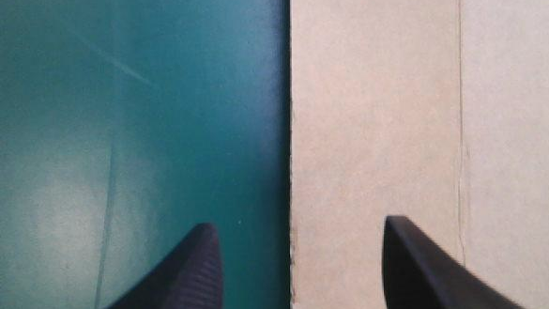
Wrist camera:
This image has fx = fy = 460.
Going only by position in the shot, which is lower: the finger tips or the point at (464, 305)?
The point at (464, 305).

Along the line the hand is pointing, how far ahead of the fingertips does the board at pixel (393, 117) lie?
~14.1cm.

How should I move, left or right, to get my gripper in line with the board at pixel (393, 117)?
Right.

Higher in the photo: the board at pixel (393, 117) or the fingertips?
The board at pixel (393, 117).

